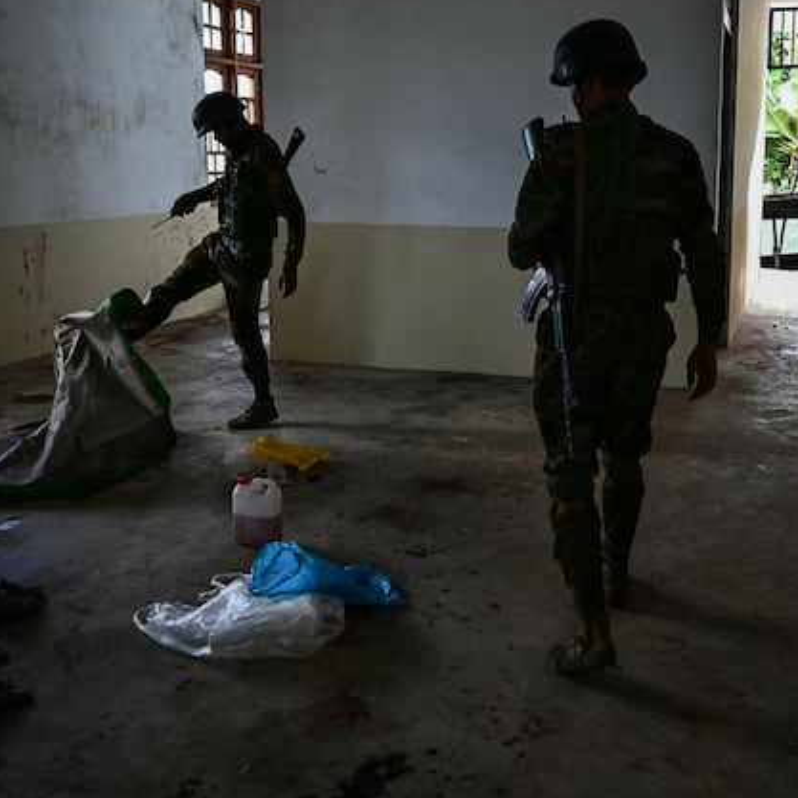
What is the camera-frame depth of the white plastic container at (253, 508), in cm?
320.1
